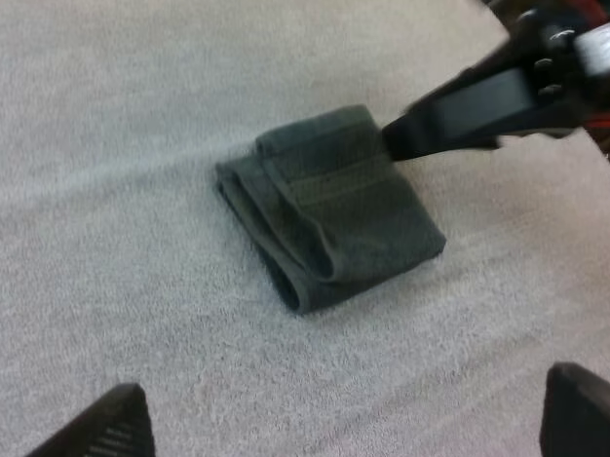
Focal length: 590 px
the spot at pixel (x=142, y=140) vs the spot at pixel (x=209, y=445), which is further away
spot at pixel (x=142, y=140)

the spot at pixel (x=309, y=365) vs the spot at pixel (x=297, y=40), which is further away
spot at pixel (x=297, y=40)

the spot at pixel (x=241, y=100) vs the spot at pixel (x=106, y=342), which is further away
spot at pixel (x=241, y=100)

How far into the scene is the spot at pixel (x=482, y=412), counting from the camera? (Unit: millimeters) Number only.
383

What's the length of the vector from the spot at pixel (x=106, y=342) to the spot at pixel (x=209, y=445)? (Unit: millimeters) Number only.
73

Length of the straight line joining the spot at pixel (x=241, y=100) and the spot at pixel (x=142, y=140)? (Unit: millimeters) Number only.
73

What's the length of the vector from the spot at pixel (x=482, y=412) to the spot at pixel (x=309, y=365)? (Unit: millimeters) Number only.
128

